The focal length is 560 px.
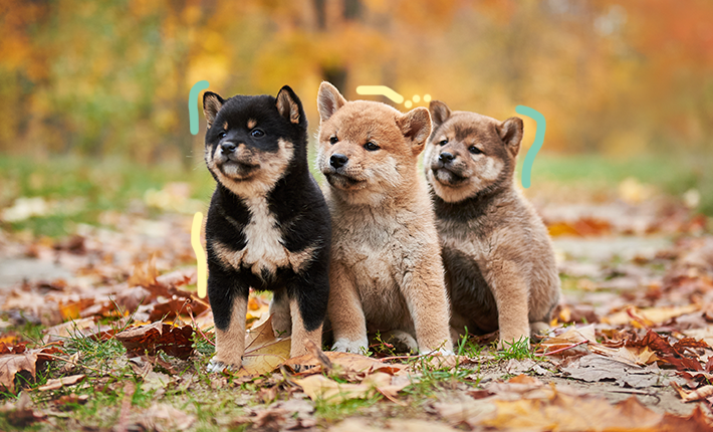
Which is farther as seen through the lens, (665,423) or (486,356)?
(486,356)

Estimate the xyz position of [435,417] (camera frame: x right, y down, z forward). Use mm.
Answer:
(342, 872, 2428)

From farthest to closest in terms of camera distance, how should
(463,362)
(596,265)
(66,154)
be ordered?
(66,154)
(596,265)
(463,362)

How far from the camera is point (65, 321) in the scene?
13.6 ft

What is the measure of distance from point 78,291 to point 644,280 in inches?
236

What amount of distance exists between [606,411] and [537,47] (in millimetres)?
35246

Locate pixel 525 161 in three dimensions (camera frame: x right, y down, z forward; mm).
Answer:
(1280, -414, 4238)

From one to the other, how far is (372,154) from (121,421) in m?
1.93

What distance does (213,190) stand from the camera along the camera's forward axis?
3426mm

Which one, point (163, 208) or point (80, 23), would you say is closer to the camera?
point (163, 208)

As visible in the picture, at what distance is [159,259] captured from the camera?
718 centimetres

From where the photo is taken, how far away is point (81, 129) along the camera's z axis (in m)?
19.5

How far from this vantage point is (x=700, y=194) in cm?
1110

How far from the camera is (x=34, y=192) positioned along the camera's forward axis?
993 cm

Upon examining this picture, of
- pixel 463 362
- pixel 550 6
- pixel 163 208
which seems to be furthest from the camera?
pixel 550 6

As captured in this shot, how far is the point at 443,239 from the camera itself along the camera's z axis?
385 cm

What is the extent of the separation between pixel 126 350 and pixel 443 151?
2350 mm

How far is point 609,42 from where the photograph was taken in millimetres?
29797

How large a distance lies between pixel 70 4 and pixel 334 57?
30.9 feet

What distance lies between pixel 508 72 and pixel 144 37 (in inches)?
935

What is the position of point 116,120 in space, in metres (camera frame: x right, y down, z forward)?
(-7.93, -3.17, 18.55)

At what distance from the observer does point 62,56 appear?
1585 centimetres

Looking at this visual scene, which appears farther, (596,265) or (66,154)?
(66,154)
